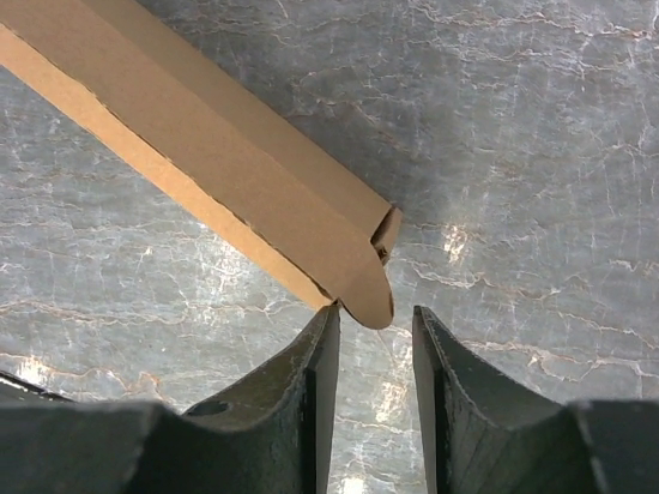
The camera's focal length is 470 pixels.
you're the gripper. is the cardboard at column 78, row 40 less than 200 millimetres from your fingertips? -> Yes
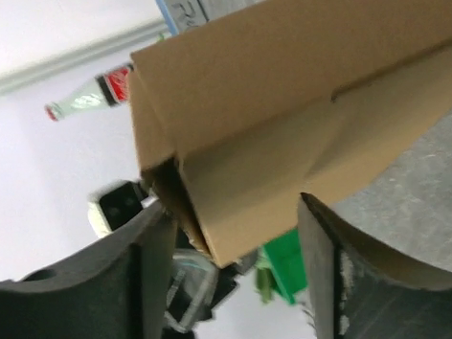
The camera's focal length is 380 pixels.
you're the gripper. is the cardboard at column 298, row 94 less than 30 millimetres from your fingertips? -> No
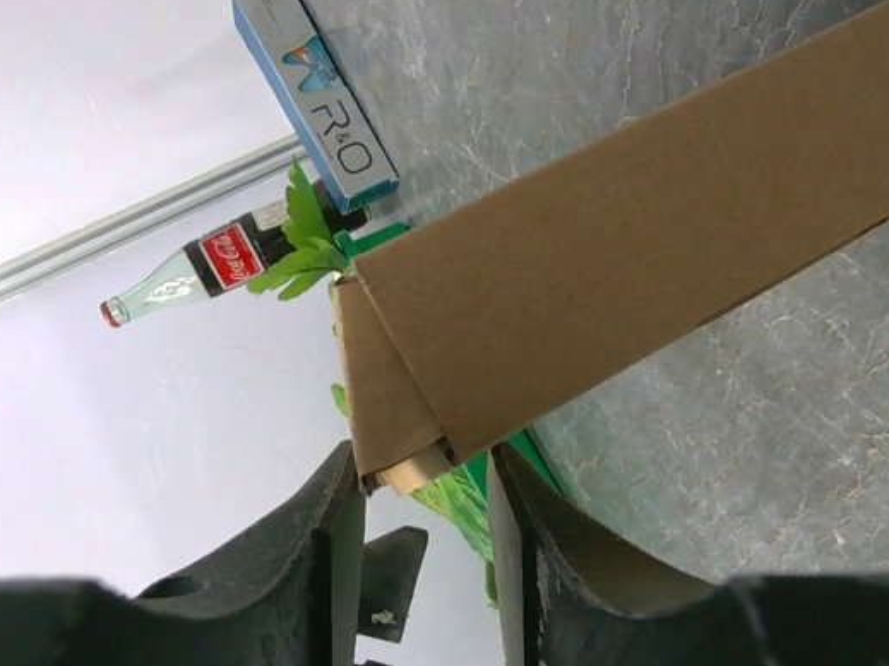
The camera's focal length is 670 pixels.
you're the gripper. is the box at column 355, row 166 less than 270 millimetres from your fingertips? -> No
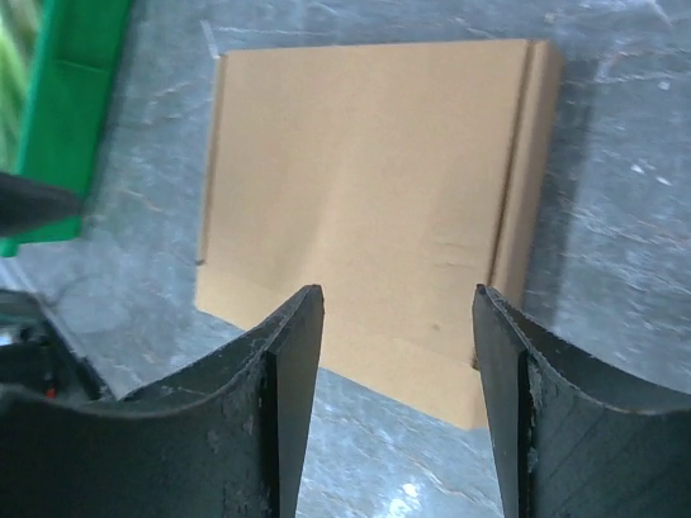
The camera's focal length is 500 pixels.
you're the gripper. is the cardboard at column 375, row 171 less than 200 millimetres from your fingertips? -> Yes
